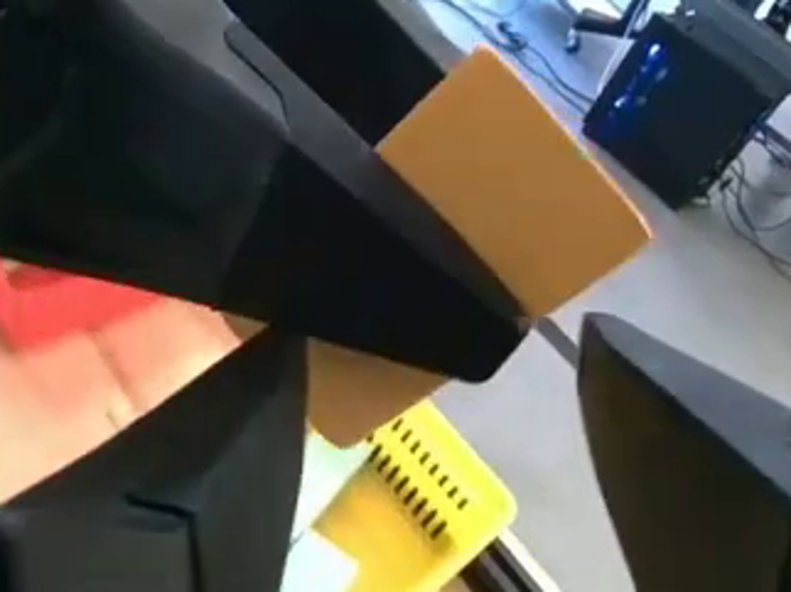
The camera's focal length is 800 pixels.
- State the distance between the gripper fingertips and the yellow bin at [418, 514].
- Approx. 325 millimeters
